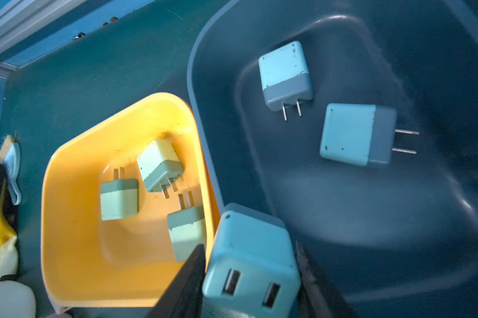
[request] In a Ken Burns effect going from the teal plug near (118, 190) to the teal-blue plug near (359, 130), does the view drift right or left?
[reply] right
[request] Suppose the photo fades out column by column, beginning on the right. Is the teal-blue plug near (359, 130) gone before the middle of the picture?
[reply] yes
[request] When listing objects in order starting from the image's right edge, does the teal plug near (118, 190) come before or after the gripper?
[reply] after
[request] With y pointing up, when moving the mouse from the teal plug near (118, 190) to the teal-blue plug near (359, 130), is the vertical offset positive or negative?
[reply] positive
[request] Is the sign of range_to(the teal-blue plug near (359, 130)) minus range_to(the teal plug near (118, 190)) positive or negative?
[reply] negative
[request] If a portrait-mode effect kept the foreground crisp and blurred the background, which of the teal plug near (118, 190) or the teal-blue plug near (359, 130) would end up sharper?
[reply] the teal-blue plug
